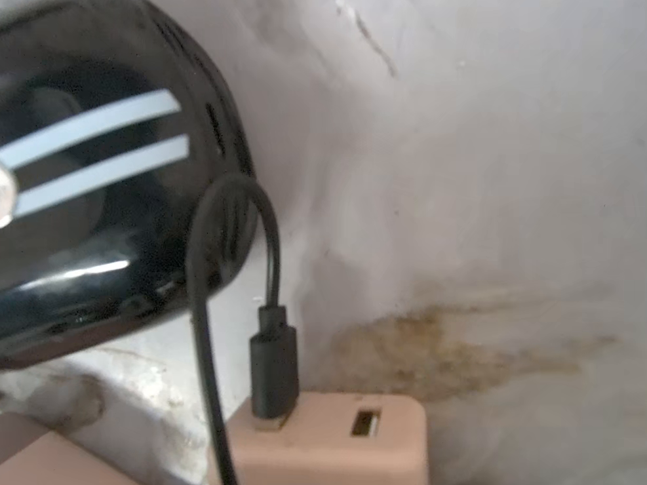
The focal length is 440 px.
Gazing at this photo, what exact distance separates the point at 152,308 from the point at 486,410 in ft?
0.23

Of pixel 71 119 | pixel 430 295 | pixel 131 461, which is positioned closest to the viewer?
pixel 71 119

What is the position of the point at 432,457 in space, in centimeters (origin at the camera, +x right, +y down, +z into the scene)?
(2.4, 4.4, 9.3)

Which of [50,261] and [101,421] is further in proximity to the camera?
[101,421]

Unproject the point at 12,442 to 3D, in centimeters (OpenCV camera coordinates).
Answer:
(-7.4, 4.5, 10.6)

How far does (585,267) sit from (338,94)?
57 mm

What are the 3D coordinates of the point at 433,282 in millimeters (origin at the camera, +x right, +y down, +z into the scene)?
(23, 8, 89)

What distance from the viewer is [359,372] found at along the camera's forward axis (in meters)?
0.10

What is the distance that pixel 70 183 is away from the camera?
70mm

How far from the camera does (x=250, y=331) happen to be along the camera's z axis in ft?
0.33

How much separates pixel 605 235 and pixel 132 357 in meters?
0.11

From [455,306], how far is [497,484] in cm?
3.8

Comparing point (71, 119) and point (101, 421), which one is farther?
point (101, 421)

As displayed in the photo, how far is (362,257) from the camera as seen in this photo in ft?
0.30

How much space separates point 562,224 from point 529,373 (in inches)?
1.12

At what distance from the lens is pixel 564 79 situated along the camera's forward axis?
0.259ft

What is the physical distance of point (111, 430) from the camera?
0.11m

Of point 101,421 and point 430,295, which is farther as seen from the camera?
point 101,421

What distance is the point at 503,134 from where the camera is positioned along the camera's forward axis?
3.25 inches

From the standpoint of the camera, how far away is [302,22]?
0.09 metres

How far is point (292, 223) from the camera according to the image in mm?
94

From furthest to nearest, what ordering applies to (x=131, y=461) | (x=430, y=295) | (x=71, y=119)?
(x=131, y=461), (x=430, y=295), (x=71, y=119)

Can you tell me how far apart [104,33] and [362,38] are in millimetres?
44
